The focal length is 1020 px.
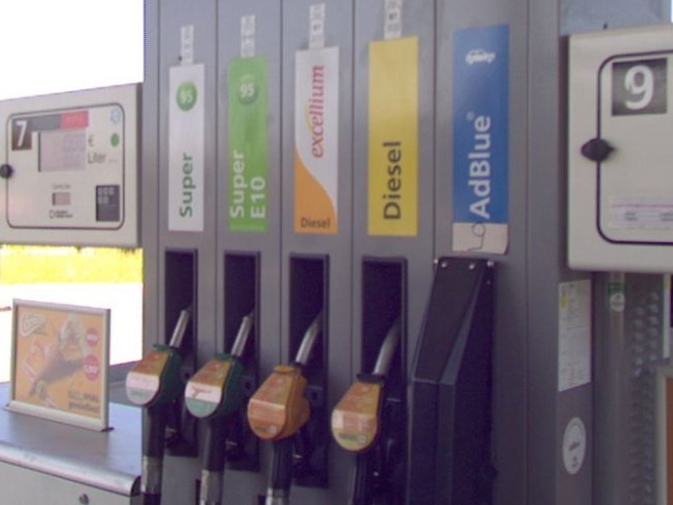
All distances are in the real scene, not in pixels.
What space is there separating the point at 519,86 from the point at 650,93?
0.24 m

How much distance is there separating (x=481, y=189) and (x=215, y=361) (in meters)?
9.00

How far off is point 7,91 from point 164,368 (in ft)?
25.5

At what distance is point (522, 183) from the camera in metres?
1.52

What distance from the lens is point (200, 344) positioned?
11917 mm

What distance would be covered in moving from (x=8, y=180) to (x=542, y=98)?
140 centimetres

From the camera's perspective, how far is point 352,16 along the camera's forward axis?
5.53ft

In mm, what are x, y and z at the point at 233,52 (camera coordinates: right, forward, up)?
(-208, 2022, 387)

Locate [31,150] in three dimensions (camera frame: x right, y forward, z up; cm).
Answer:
(-73, 236, 24)

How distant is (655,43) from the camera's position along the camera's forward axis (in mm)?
1584

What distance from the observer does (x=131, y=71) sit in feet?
6.74

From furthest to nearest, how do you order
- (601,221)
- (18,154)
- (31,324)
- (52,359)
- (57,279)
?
(57,279), (31,324), (52,359), (18,154), (601,221)

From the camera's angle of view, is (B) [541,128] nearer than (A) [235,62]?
Yes

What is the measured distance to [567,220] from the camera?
1475 millimetres

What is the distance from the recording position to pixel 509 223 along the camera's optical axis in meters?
1.53

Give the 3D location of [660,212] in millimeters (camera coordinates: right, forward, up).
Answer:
(402, 1355, 50)

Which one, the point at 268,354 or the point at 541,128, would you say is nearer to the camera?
the point at 541,128

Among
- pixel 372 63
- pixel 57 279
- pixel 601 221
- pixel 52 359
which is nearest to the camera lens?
pixel 601 221

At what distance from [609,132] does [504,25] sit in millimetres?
245

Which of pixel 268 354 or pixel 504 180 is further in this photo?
pixel 268 354

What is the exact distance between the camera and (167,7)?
1.91 m

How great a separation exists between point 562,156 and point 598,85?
0.38 ft

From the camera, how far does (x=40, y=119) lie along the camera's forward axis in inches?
91.2
